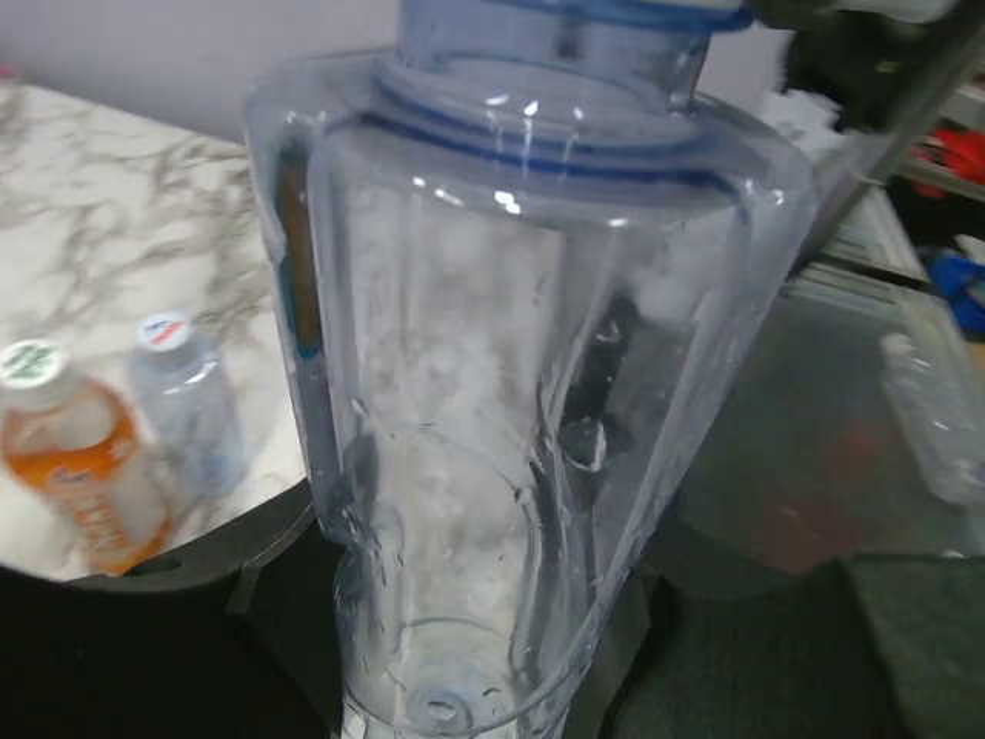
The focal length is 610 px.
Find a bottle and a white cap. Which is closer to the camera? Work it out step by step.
Bottle: pixel (70, 445), depth ≈ 31.2 cm
White cap: pixel (39, 381), depth ≈ 28.0 cm
Comparison: 28.0 < 31.2
Closer to the camera: white cap
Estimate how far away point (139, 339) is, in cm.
35.3
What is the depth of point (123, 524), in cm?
37.9
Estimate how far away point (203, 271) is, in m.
0.622
